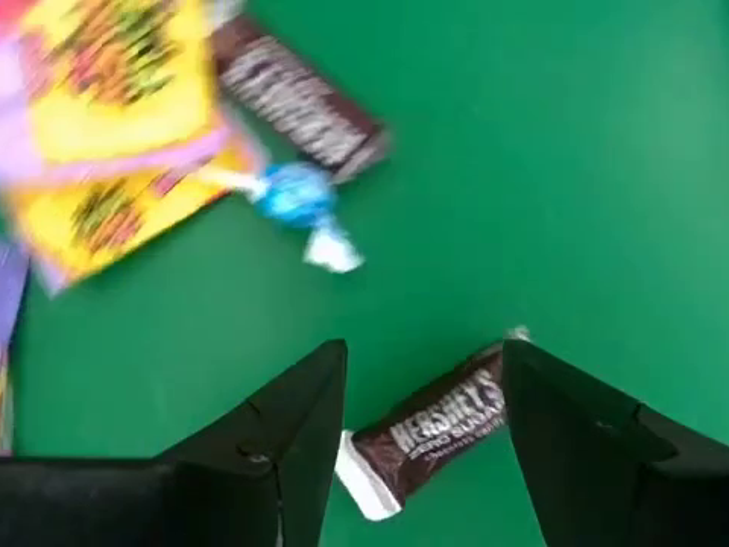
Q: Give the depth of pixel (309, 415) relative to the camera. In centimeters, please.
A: about 7.0 cm
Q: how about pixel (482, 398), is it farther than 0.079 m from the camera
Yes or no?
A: yes
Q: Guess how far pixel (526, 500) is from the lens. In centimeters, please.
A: about 16.1 cm
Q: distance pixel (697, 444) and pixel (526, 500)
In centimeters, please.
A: about 11.3 cm
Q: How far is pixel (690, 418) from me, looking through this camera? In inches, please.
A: about 6.6 in
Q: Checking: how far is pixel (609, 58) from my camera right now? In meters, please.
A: about 0.187 m
